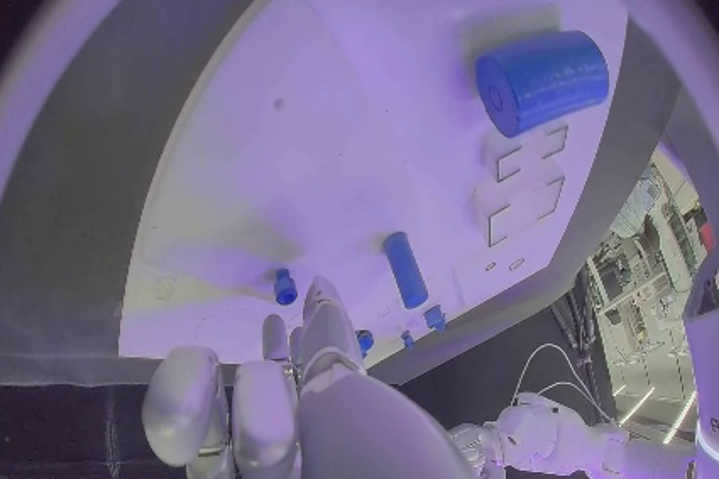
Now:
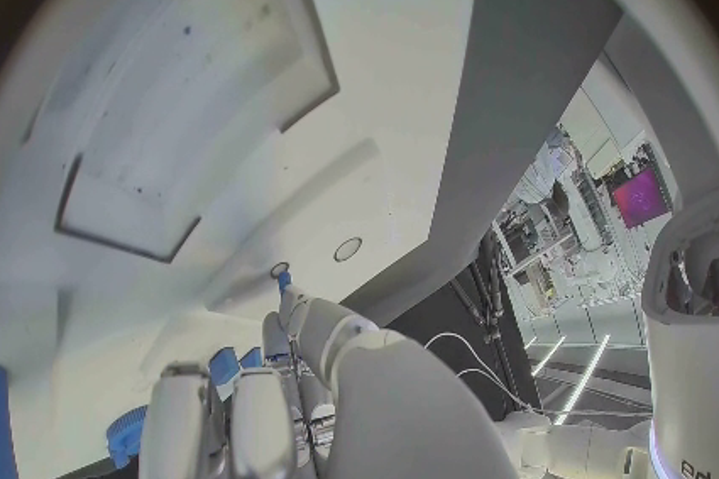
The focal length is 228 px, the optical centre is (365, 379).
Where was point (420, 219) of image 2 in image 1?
[548, 252]
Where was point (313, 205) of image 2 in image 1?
[516, 239]
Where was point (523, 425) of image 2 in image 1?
[606, 432]
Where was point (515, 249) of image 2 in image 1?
[608, 285]
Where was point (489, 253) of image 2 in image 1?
[585, 284]
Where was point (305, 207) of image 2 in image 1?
[514, 239]
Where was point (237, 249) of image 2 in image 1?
[485, 249]
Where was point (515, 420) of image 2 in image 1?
[599, 428]
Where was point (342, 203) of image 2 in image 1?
[524, 240]
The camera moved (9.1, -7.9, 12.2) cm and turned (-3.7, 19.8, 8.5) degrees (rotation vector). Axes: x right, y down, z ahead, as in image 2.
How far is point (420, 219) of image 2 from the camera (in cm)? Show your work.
In image 1: (548, 252)
Lens distortion: too large to triangulate
Estimated depth ≈ 18.2 cm
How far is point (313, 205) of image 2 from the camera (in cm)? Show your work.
In image 1: (516, 239)
Lens distortion: too large to triangulate
Estimated depth ≈ 9.7 cm
